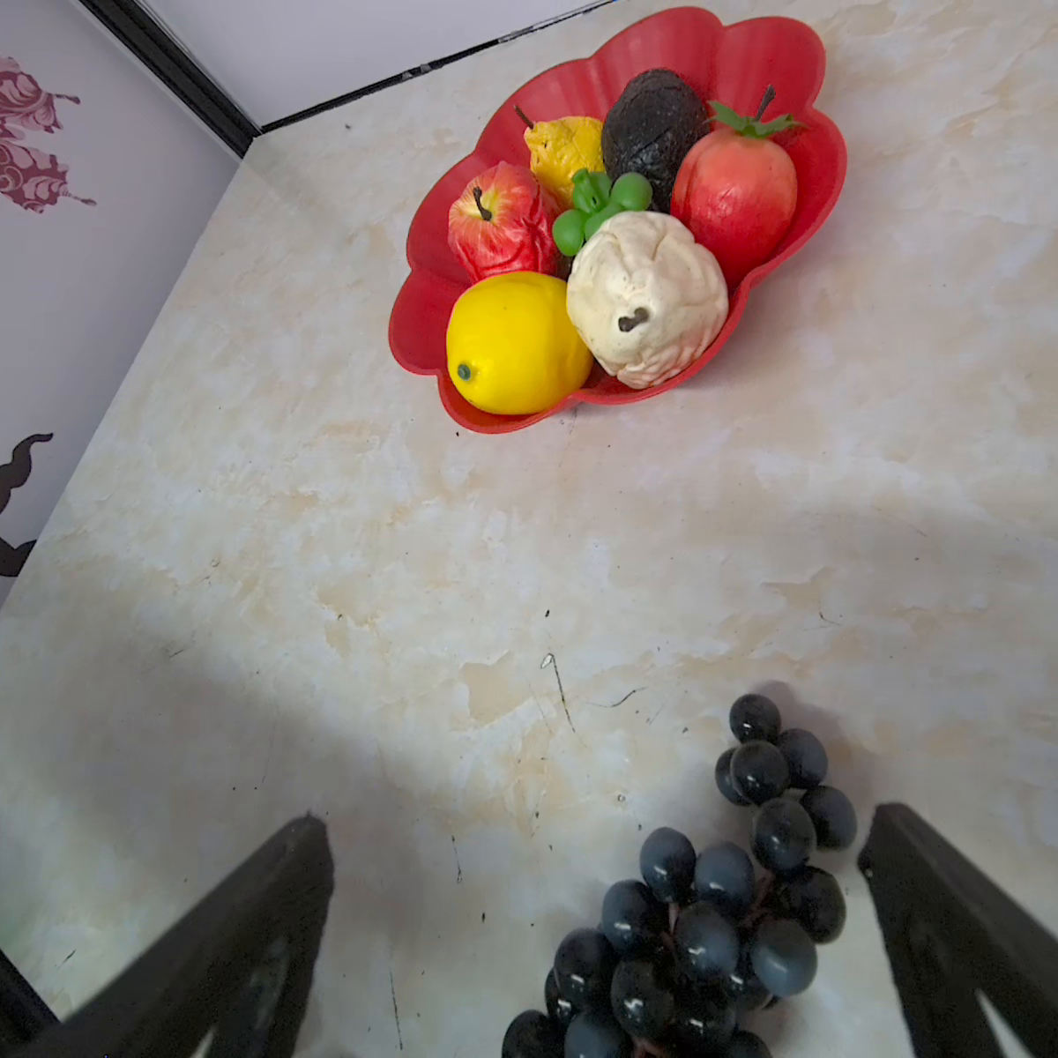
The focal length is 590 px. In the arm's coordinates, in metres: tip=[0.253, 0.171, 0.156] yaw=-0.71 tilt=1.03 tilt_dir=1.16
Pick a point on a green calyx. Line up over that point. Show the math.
Green calyx: pixel (747, 126)
Spot straight below the gripper: (755, 853)
Offset right in the image ≈ 0.036 m
Offset up in the image ≈ 0.257 m
Image right, in the arm's axes = (cos(yaw), sin(yaw)) = (cos(-0.71), sin(-0.71)) = (0.758, -0.652)
Image up, in the arm's axes = (-sin(yaw), cos(yaw)) = (0.652, 0.758)
Move = offset right × image right + offset up × image up = 0.036 × (0.758, -0.652) + 0.257 × (0.652, 0.758) = (0.195, 0.171) m
Goal = tip + move = (0.253, 0.171) + (0.195, 0.171) = (0.448, 0.342) m
Distance to move = √(0.195² + 0.171²) = 0.259 m
Lined up to begin with (within 0.02 m)? 0.259 ≥ 0.02, so no
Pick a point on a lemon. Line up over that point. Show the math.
Lemon: pixel (517, 358)
Spot straight below the gripper: (755, 853)
Offset right in the image ≈ -0.074 m
Offset up in the image ≈ 0.179 m
Image right, in the arm's axes = (cos(yaw), sin(yaw)) = (cos(-0.71), sin(-0.71)) = (0.758, -0.652)
Image up, in the arm's axes = (-sin(yaw), cos(yaw)) = (0.652, 0.758)
Move = offset right × image right + offset up × image up = -0.074 × (0.758, -0.652) + 0.179 × (0.652, 0.758) = (0.061, 0.184) m
Goal = tip + move = (0.253, 0.171) + (0.061, 0.184) = (0.314, 0.355) m
Distance to move = √(0.061² + 0.184²) = 0.194 m
Lined up to begin with (within 0.02 m)? 0.194 ≥ 0.02, so no
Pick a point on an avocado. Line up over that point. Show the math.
Avocado: pixel (659, 115)
Spot straight below the gripper: (755, 853)
Offset right in the image ≈ -0.005 m
Offset up in the image ≈ 0.305 m
Image right, in the arm's axes = (cos(yaw), sin(yaw)) = (cos(-0.71), sin(-0.71)) = (0.758, -0.652)
Image up, in the arm's axes = (-sin(yaw), cos(yaw)) = (0.652, 0.758)
Move = offset right × image right + offset up × image up = -0.005 × (0.758, -0.652) + 0.305 × (0.652, 0.758) = (0.195, 0.234) m
Goal = tip + move = (0.253, 0.171) + (0.195, 0.234) = (0.448, 0.405) m
Distance to move = √(0.195² + 0.234²) = 0.305 m
Lined up to begin with (within 0.02 m)? 0.305 ≥ 0.02, so no
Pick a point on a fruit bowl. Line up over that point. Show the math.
Fruit bowl: pixel (729, 60)
Spot straight below the gripper: (755, 853)
Offset right in the image ≈ 0.032 m (measured in the arm's xy plane; from this camera angle, the point appears left of the landing spot)
Offset up in the image ≈ 0.341 m
Image right, in the arm's axes = (cos(yaw), sin(yaw)) = (cos(-0.71), sin(-0.71)) = (0.758, -0.652)
Image up, in the arm's axes = (-sin(yaw), cos(yaw)) = (0.652, 0.758)
Move = offset right × image right + offset up × image up = 0.032 × (0.758, -0.652) + 0.341 × (0.652, 0.758) = (0.247, 0.238) m
Goal = tip + move = (0.253, 0.171) + (0.247, 0.238) = (0.500, 0.409) m
Distance to move = √(0.247² + 0.238²) = 0.343 m
Lined up to begin with (within 0.02 m)? 0.343 ≥ 0.02, so no
